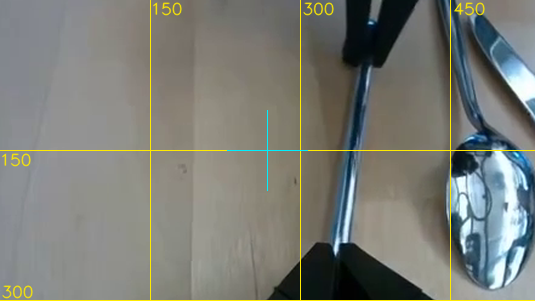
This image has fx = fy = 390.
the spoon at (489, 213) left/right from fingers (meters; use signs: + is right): 0.058
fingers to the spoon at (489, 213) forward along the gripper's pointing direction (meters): 0.023
